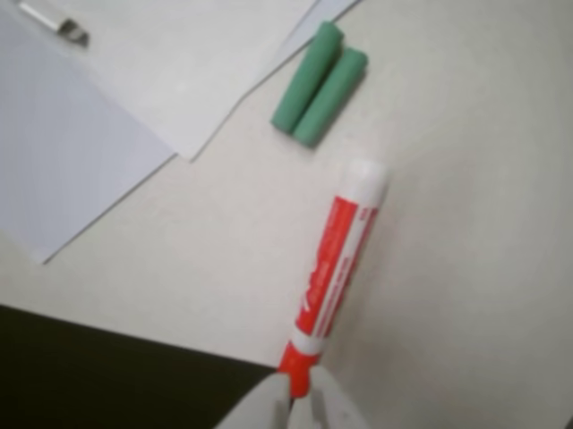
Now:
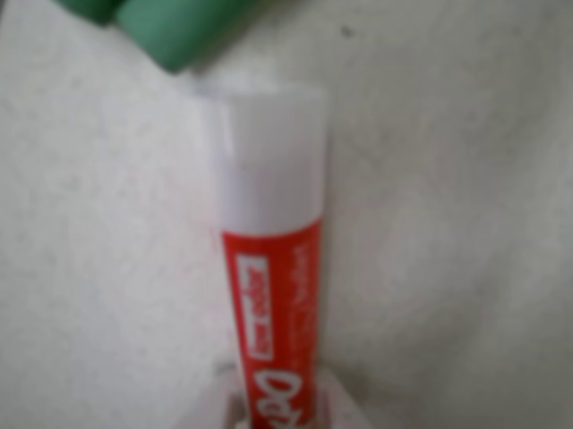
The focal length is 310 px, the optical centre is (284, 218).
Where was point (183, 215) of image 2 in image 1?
[276, 196]
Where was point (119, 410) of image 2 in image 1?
[205, 309]
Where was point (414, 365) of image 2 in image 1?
[374, 306]
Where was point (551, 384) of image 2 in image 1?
[461, 345]
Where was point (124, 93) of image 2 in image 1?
[269, 144]
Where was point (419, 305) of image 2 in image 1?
[377, 264]
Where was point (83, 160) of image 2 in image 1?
[245, 166]
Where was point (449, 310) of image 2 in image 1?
[392, 270]
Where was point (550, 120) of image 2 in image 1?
[431, 178]
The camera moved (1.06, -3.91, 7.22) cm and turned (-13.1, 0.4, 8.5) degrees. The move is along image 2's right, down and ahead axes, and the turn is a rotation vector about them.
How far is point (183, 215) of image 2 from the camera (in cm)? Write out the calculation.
Match in image 1: (276, 196)
Lens distortion: small
With the camera's turn undone = (276, 196) rotated by (13.1, -0.4, -8.5) degrees = (265, 124)
Disparity in y = 124 − 215 = -91 px
Pixels from centre = 124 − 218 = -94 px
Depth = (focal length × move down − pixels from centre × move ahead) ÷ disparity = (310 × (-3.91) − (-94) × 7.22) ÷ (-91) = (-1212.1 − (-678.68)) ÷ (-91) = -533.42 ÷ (-91) = 5.9 cm
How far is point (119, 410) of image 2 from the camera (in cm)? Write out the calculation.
Match in image 1: (205, 309)
Lens distortion: small
With the camera's turn undone = (205, 309) rotated by (13.1, -0.4, -8.5) degrees = (215, 246)
Disparity in y = 246 − 410 = -164 px
Pixels from centre = 246 − 218 = 28 px
Depth = (focal length × move down − pixels from centre × move ahead) ÷ disparity = (310 × (-3.91) − 28 × 7.22) ÷ (-164) = (-1212.1 − 202.16) ÷ (-164) = -1414.26 ÷ (-164) = 8.6 cm
